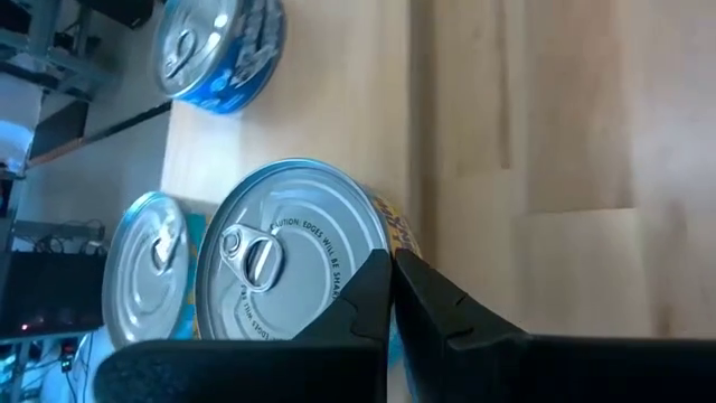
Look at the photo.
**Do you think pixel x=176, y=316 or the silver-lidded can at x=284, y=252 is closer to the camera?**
The silver-lidded can at x=284, y=252.

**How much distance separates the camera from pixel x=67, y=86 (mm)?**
It's 2997 mm away.

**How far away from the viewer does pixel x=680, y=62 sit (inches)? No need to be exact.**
Roughly 5 in from the viewpoint.

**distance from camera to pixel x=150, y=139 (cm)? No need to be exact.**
It's 231 cm away.

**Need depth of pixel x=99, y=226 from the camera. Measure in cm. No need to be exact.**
Approximately 248 cm.

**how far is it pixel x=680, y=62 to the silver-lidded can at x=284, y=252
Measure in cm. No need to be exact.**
I get 16 cm.

